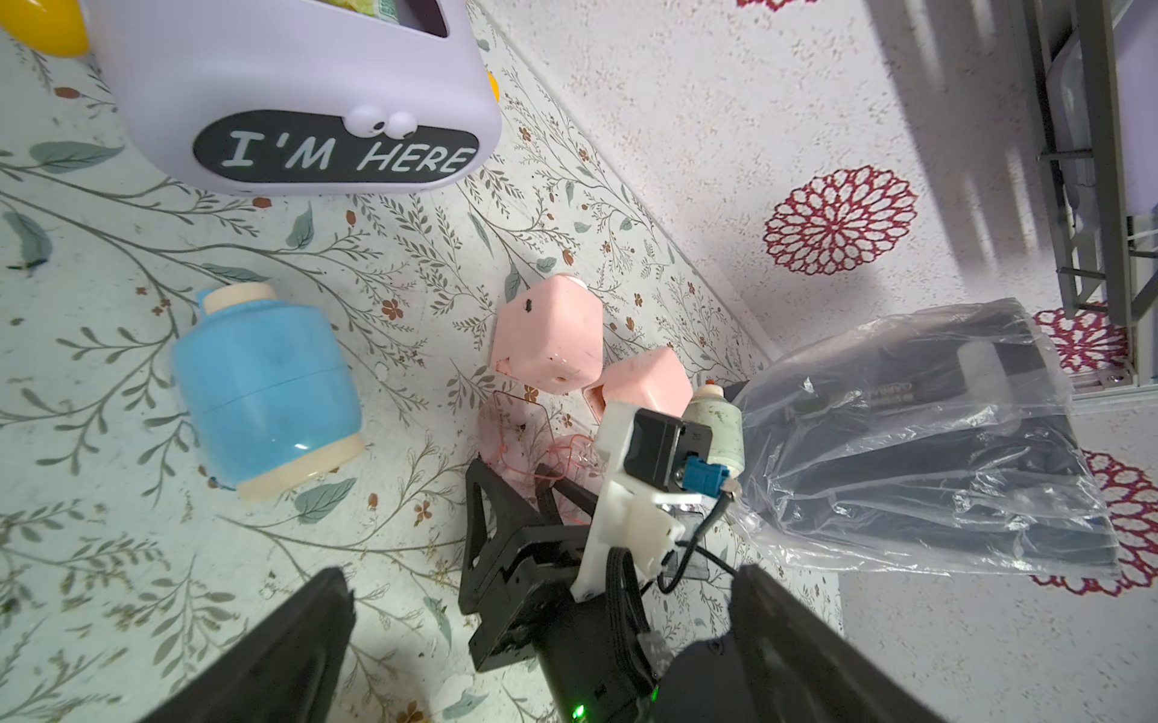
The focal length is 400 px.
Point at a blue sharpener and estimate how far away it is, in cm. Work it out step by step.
Location: (269, 399)
Edge pixels: (225, 287), (303, 479)
Span in the image = √((303 - 225)² + (479 - 287)²) = 207 px
Physical span ≈ 7.8 cm
Depth = focal length × physical span / span in the image = 400 × 7.8 / 207 = 15.1 cm
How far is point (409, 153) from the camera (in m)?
0.247
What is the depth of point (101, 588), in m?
0.163
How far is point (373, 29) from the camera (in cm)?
19.0
